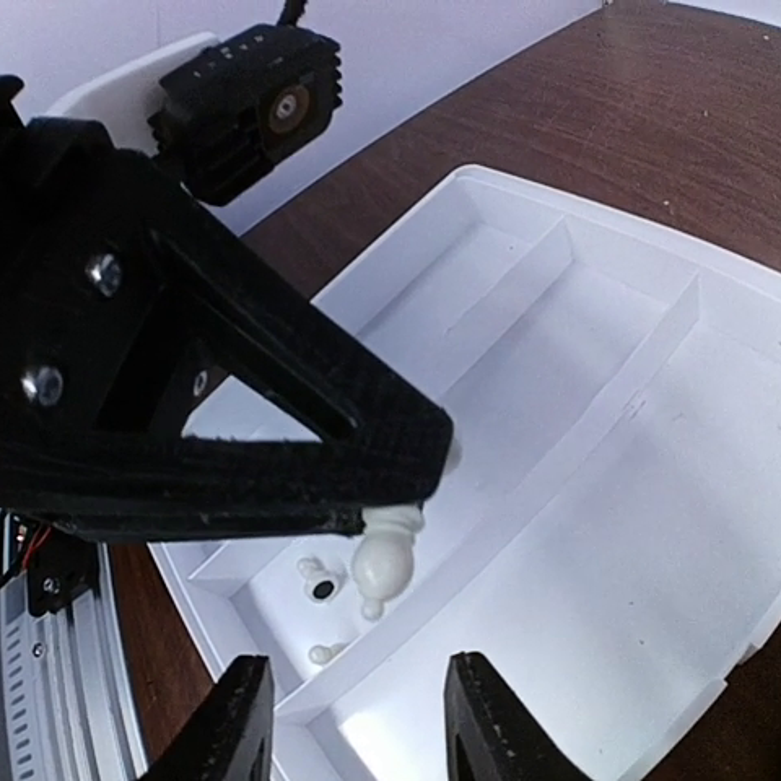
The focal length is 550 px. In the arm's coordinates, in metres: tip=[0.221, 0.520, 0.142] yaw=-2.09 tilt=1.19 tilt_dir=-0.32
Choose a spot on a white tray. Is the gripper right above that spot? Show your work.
White tray: at (651, 394)
Spot straight below the gripper: (506, 725)
Offset right in the image ≈ 0.090 m
Offset up in the image ≈ 0.121 m
Image right, in the arm's axes = (cos(yaw), sin(yaw)) = (cos(-2.09), sin(-2.09)) = (-0.496, -0.868)
Image up, in the arm's axes = (-sin(yaw), cos(yaw)) = (0.868, -0.496)
Move = offset right × image right + offset up × image up = 0.090 × (-0.496, -0.868) + 0.121 × (0.868, -0.496) = (0.060, -0.138) m
Target = tip + move = (0.221, 0.520) + (0.060, -0.138) = (0.281, 0.382) m
Length of the move = √(0.060² + (-0.138)²) = 0.150 m
Lined up (within 0.02 m)? 0.150 ≥ 0.02, so no
